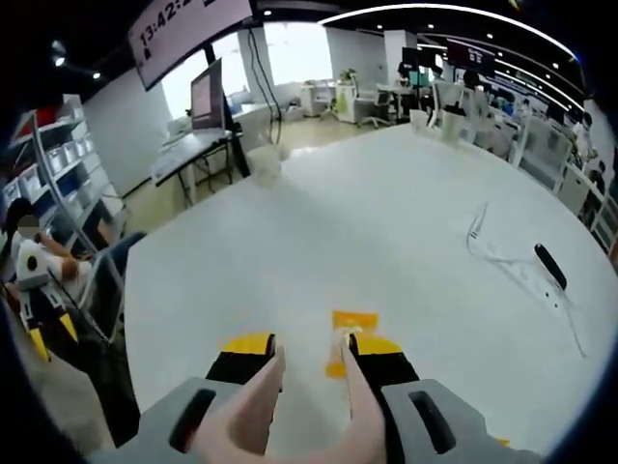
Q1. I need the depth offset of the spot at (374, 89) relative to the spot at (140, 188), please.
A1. -1.3 feet.

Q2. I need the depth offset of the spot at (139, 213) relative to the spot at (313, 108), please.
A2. -4.8 feet.

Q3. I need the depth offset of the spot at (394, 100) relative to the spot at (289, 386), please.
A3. 8.5 feet.

